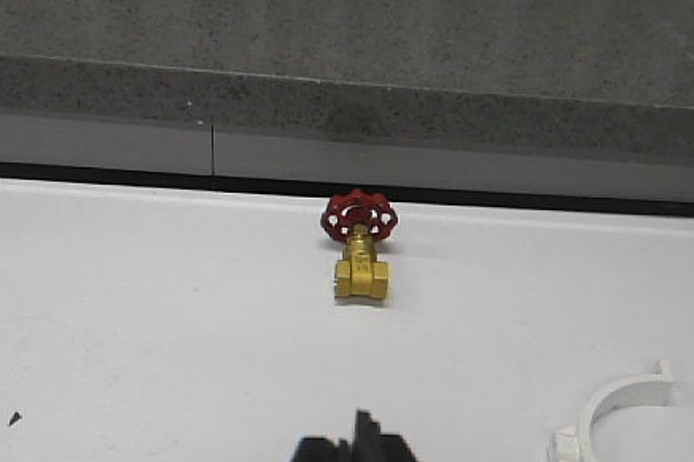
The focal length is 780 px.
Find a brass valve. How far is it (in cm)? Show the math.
Location: (358, 219)
Endpoints: (356, 294), (360, 191)
Apparent span = √((360 − 356)² + (294 − 191)²) = 103 px
True span ≈ 7.2 cm
Distance from the camera = focal length × true span / apparent span = 780 × 7.2 / 103 = 54.5 cm
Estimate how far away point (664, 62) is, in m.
0.604
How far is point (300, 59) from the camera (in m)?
0.554
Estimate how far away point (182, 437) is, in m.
0.415
